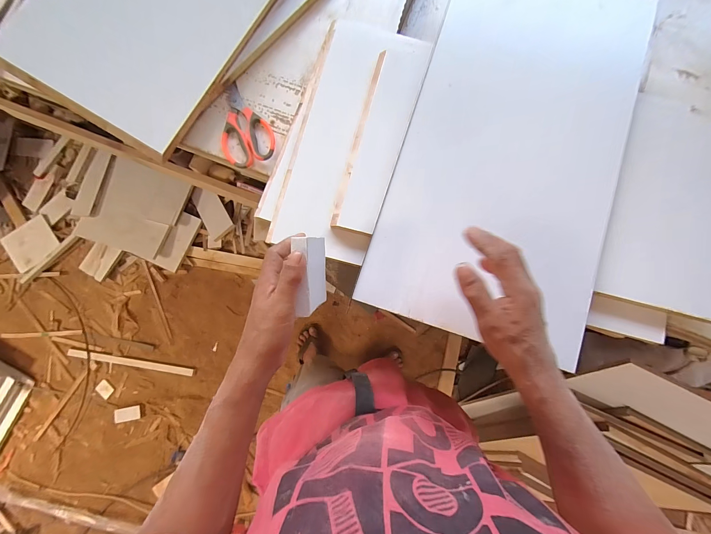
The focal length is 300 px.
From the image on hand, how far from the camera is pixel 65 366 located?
124.0 cm

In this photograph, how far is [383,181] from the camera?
41.5cm

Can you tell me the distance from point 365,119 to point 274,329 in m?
0.340

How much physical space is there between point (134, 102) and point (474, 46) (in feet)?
2.109

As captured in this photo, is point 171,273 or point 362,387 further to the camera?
point 171,273

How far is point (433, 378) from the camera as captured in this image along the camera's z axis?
1201 millimetres

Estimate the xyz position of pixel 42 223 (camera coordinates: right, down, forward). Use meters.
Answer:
(-1.349, -0.187, 1.309)

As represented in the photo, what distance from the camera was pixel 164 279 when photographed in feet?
4.186

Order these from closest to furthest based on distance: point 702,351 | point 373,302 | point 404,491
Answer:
1. point 404,491
2. point 373,302
3. point 702,351

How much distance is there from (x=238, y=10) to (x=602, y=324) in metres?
0.957

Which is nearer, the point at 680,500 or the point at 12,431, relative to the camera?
the point at 680,500

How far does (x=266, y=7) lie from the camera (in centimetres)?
50.8

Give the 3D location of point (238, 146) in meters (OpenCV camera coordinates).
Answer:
(-0.195, -0.202, 0.508)

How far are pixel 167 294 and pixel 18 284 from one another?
24.78 inches

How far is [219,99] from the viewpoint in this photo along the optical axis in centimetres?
51.9

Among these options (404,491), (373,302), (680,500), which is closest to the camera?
(404,491)

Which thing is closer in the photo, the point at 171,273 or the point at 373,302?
the point at 373,302

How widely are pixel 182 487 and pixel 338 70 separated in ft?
1.850

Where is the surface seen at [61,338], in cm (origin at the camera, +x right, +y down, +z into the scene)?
(-121.9, 29.6, 126.1)

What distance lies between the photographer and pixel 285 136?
0.504 metres

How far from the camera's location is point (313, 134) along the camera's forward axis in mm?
478

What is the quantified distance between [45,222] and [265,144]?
143.2 cm

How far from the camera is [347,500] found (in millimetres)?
208
